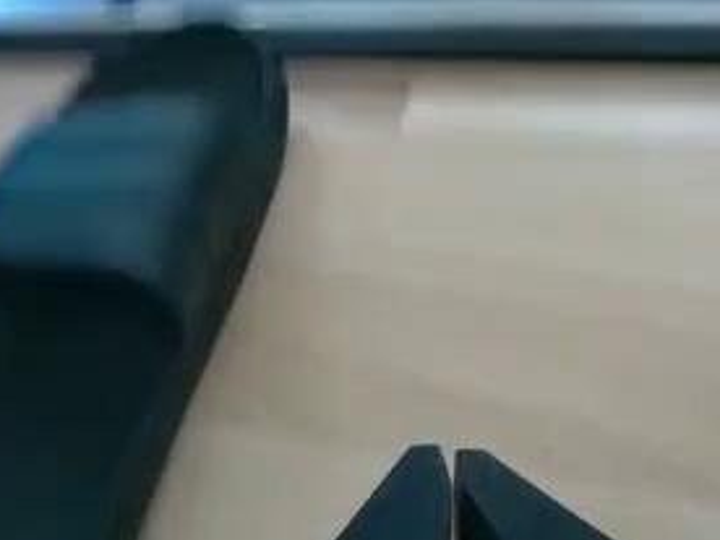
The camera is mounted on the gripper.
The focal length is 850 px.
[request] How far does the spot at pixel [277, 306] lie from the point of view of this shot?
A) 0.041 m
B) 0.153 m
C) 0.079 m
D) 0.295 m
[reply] D
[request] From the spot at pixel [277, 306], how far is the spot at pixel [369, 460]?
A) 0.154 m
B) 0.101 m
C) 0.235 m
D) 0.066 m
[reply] D
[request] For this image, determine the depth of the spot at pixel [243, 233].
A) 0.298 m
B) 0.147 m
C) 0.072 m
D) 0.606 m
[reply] A
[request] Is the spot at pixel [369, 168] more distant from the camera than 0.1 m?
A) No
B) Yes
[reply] B
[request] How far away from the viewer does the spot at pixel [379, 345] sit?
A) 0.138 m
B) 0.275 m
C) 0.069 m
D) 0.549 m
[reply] B
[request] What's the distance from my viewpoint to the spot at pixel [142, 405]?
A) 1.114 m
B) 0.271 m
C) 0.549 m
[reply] B
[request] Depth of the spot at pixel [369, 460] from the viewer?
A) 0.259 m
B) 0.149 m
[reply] A
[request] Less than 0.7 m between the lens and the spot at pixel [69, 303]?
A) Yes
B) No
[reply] A
